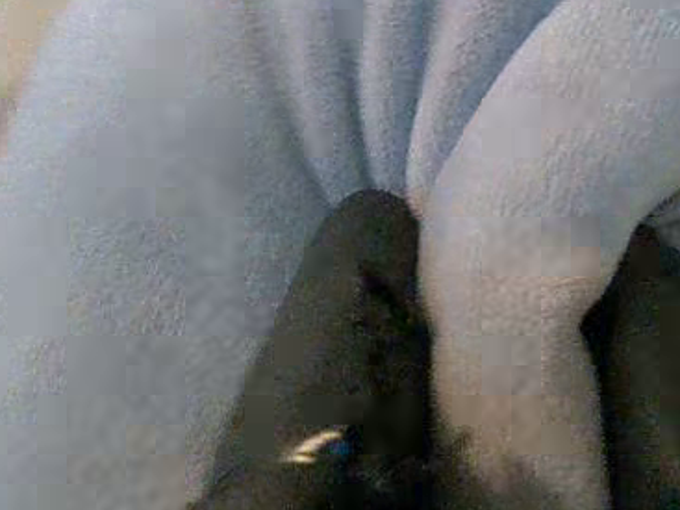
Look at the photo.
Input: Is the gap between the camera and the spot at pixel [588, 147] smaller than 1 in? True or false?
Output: False
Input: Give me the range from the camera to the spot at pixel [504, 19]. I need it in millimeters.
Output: 84
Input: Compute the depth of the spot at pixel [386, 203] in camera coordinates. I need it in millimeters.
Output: 90
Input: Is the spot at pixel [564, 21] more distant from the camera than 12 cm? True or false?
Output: False
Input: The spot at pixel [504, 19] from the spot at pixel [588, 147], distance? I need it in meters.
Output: 0.024
